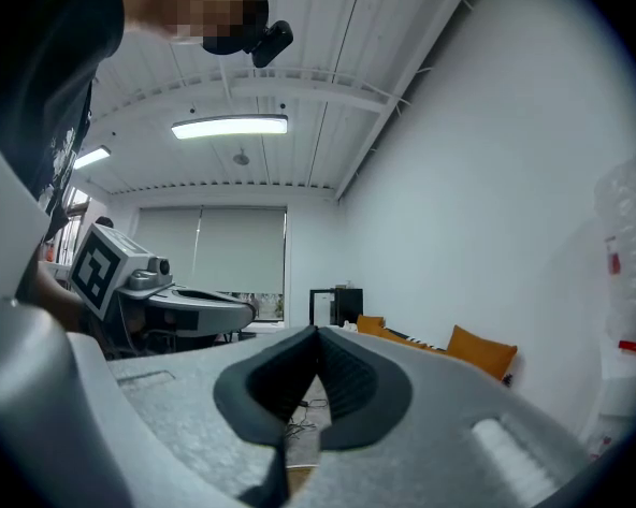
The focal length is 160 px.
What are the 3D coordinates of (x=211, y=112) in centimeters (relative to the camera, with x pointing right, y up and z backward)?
(-123.3, 162.9, -126.9)

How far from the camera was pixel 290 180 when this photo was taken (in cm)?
288.8

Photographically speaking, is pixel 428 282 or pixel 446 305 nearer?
pixel 446 305

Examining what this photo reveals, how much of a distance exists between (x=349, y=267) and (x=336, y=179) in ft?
5.44

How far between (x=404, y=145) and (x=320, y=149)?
1235 mm

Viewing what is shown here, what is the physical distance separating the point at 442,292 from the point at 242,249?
10.154 ft

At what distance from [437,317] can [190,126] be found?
272.2 cm

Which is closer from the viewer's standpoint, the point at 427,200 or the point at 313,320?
the point at 427,200

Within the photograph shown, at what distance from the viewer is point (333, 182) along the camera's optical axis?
2.95 metres

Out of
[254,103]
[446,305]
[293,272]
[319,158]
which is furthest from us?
[293,272]

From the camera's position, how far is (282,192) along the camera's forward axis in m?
3.02

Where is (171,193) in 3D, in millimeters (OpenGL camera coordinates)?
(-3105, 1247, -2576)

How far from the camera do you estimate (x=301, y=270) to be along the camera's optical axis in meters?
2.94

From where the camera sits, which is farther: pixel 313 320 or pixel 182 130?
pixel 313 320

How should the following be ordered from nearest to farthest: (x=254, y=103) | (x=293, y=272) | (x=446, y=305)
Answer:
1. (x=446, y=305)
2. (x=254, y=103)
3. (x=293, y=272)

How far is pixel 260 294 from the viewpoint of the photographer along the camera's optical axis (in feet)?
9.54

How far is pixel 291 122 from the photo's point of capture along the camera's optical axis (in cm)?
161.9

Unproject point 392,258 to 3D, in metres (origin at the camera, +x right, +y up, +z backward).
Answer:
(0.781, -0.049, -1.611)

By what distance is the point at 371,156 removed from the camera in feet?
6.54

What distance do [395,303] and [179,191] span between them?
13.829 feet

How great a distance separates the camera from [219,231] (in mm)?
2925

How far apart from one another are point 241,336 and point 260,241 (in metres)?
1.76

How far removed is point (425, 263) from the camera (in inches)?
45.52
